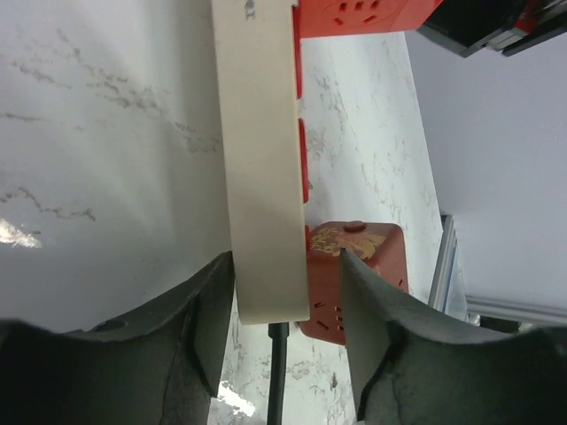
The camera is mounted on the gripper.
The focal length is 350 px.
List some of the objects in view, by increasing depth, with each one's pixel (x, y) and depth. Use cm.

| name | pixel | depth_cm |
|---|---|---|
| red box | [315, 18] | 13.9 |
| red box | [381, 246] | 18.9 |

